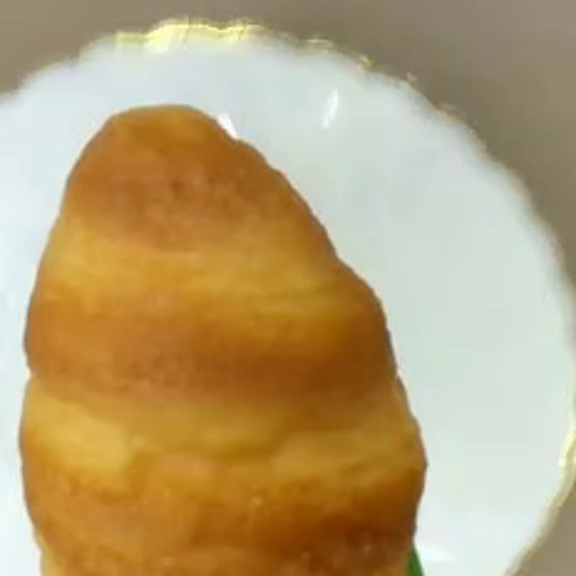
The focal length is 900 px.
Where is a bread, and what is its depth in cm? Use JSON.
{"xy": [219, 438], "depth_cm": 10.1}
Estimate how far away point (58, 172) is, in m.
0.247
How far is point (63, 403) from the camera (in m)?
0.107
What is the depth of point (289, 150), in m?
0.233
